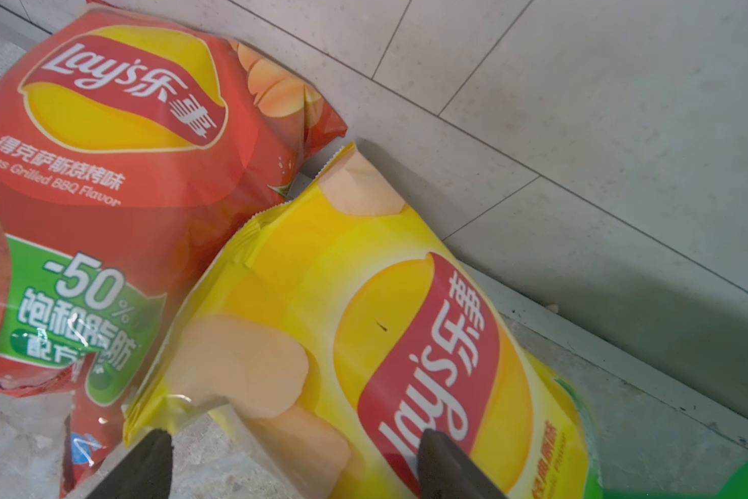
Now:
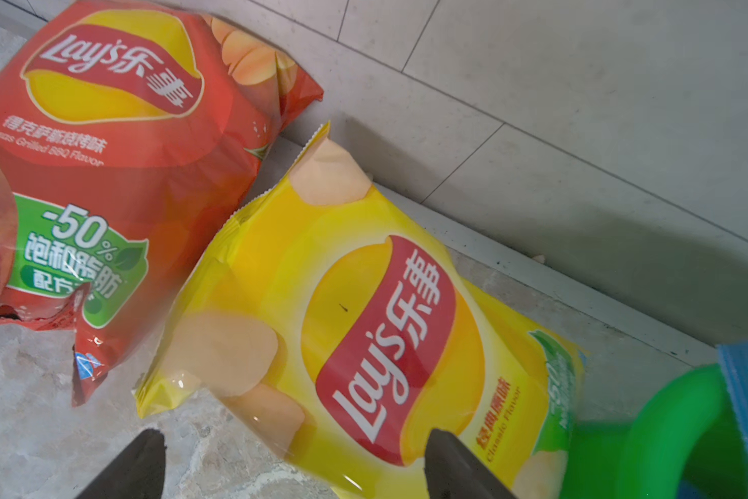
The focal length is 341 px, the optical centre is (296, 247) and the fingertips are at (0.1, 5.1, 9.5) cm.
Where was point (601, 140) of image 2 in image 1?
[641, 200]
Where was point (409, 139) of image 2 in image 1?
[434, 182]
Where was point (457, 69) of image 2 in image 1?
[499, 118]
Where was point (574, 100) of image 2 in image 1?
[619, 159]
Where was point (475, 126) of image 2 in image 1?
[507, 176]
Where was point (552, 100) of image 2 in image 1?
[596, 157]
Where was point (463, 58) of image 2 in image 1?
[508, 107]
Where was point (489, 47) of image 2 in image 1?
[539, 99]
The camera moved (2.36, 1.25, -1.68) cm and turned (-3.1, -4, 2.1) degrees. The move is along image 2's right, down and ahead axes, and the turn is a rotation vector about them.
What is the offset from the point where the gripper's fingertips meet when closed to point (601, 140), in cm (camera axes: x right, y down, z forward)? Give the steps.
Match in image 1: (641, 200)
Lens distortion: small
Corrected for the turn = (641, 200) rotated by (3.1, 4, -2.1) degrees = (695, 162)
Disparity in x = 695 - 601 = 94 px
Pixels from centre = 695 - 296 = 399 px
Depth = (focal length · move right - pixels from centre · move ahead) / disparity = (341 · 2.36 - 399 · (-1.68)) / 94 = (804.76 - (-670.32)) / 94 = 1475.08 / 94 = 15.7 cm
Right of the camera ≈ 14.1 cm
Down from the camera ≈ -4.6 cm
From the fingertips = (right, down, depth) - fingertips = (14.1, -4.6, 15.7) - (0.1, 5.1, 9.5) = (14.0, -9.7, 6.2) cm
Would the fingertips close on that exact spot? no
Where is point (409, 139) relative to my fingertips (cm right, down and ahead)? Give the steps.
Match in image 1: (434, 182)
Lens distortion: small
Corrected for the turn = (434, 182) rotated by (3.1, 4, -2.1) degrees = (462, 155)
Disparity in x = 462 - 409 = 53 px
Pixels from centre = 462 - 296 = 166 px
Depth = (focal length · move right - pixels from centre · move ahead) / disparity = (341 · 2.36 - 166 · (-1.68)) / 53 = (804.76 - (-278.88)) / 53 = 1083.64 / 53 = 20.4 cm
Right of the camera ≈ 6.8 cm
Down from the camera ≈ -6.0 cm
From the fingertips = (right, down, depth) - fingertips = (6.8, -6.0, 20.4) - (0.1, 5.1, 9.5) = (6.7, -11.1, 10.9) cm
Would the fingertips close on that exact spot? no
